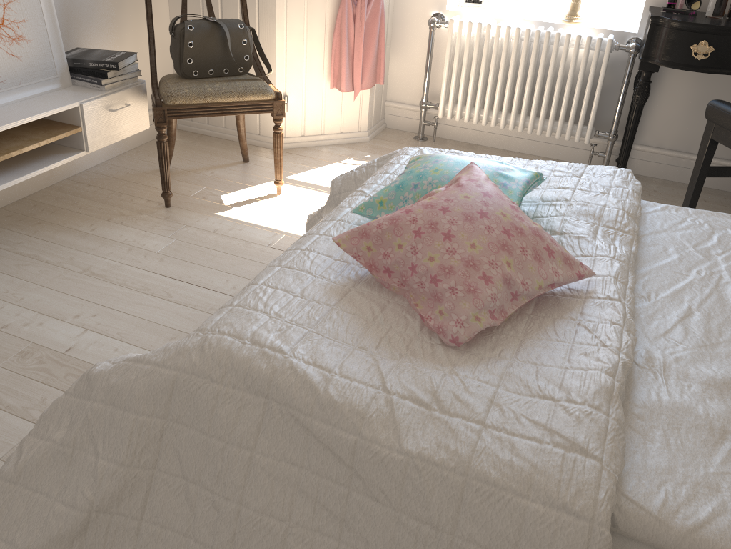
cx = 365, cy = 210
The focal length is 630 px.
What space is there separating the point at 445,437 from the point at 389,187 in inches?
26.3

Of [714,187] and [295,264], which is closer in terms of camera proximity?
[295,264]

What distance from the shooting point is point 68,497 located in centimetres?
101

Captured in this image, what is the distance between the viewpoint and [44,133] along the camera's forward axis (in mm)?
2275

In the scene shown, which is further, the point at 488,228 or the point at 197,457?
the point at 488,228

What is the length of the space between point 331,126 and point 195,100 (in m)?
1.00

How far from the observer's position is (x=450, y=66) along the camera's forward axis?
331 cm

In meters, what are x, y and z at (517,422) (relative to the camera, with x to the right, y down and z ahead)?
(0.21, 0.30, 0.89)

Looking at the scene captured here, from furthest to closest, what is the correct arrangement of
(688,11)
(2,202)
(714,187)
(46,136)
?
1. (714,187)
2. (688,11)
3. (2,202)
4. (46,136)

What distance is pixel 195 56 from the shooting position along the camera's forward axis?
8.19 ft

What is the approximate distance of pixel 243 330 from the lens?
41.5 inches

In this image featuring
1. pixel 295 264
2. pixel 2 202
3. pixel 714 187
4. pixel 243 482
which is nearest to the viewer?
pixel 243 482

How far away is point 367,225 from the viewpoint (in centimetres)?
124

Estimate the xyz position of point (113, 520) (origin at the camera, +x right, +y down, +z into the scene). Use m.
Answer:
(-0.40, 0.49, 1.01)

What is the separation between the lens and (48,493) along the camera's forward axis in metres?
1.03

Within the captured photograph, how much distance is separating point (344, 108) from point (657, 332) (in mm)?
2370

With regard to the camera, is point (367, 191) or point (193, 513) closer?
point (193, 513)

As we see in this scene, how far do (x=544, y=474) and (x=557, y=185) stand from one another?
0.96m

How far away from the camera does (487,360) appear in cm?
102

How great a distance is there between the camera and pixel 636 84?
3046 mm

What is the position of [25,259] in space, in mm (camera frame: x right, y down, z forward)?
(-1165, 165, 2157)

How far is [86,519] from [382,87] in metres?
2.86

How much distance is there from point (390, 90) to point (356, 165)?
0.69 m
